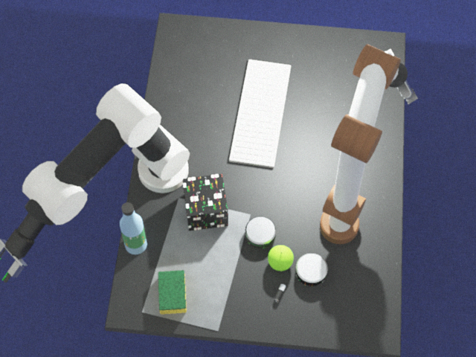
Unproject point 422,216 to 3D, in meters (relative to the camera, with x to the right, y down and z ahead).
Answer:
(0.661, 0.137, 3.277)

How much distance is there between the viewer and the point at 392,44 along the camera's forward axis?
2853 mm

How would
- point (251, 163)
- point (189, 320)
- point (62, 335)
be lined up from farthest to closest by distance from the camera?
point (62, 335)
point (251, 163)
point (189, 320)

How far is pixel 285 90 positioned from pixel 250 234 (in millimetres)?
499

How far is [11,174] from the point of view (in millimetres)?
3349

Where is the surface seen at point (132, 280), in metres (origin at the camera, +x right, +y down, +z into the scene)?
(-0.285, 0.277, 2.481)

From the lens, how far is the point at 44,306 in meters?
3.111

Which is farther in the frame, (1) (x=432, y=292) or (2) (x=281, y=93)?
(1) (x=432, y=292)

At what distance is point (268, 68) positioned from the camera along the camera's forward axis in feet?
9.164

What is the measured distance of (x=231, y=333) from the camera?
2.412 meters

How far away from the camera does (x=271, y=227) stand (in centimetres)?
251.6

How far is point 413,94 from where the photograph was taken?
2348mm

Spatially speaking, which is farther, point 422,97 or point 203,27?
point 422,97

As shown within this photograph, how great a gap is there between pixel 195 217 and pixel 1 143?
1.229 meters

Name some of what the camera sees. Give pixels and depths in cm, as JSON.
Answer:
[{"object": "can", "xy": [260, 232], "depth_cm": 251.0}, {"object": "keyboard", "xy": [260, 114], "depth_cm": 271.6}]

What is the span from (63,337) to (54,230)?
39.6 cm

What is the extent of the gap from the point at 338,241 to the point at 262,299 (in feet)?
0.865

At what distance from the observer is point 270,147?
8.722 feet
